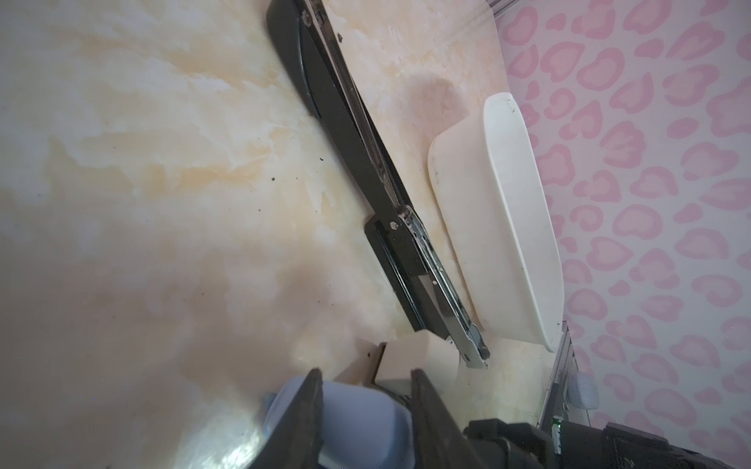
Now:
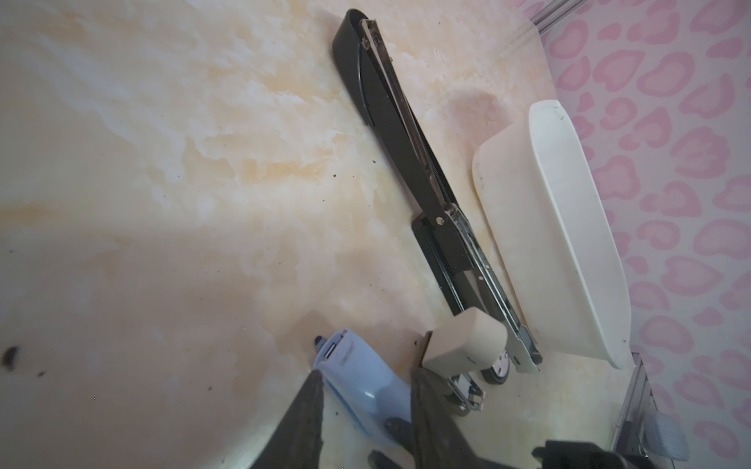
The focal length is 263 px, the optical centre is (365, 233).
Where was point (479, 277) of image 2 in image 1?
[433, 281]
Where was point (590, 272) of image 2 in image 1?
[532, 258]
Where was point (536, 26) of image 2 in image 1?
[492, 8]
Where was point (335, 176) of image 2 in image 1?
[273, 179]
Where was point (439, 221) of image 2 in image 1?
[393, 225]
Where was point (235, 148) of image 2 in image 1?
[132, 151]
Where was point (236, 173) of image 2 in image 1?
[134, 185]
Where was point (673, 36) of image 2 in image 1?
[608, 32]
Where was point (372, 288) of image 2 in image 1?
[321, 304]
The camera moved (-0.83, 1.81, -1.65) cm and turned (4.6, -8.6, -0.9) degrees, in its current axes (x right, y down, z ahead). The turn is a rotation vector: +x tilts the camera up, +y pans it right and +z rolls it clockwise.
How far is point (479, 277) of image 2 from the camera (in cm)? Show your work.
Same point in image 1: (433, 281)
Lens distortion: small
With the camera's turn undone = (433, 281) rotated by (-4.6, 8.6, 0.9) degrees = (478, 308)
Shift in y = 308 - 277 = 31 px
Pixels from centre = 308 - 233 = 75 px
Depth = (focal length × move down - pixels from centre × move ahead) / shift = (263 × 1.81 - 75 × (-1.65)) / 31 = (476.03 - (-123.75)) / 31 = 599.78 / 31 = 19.3 cm
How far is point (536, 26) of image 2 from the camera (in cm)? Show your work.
Same point in image 1: (492, 8)
Lens distortion: small, but non-square pixels can throw off triangulation
Depth by eye ≈ 60.3 cm
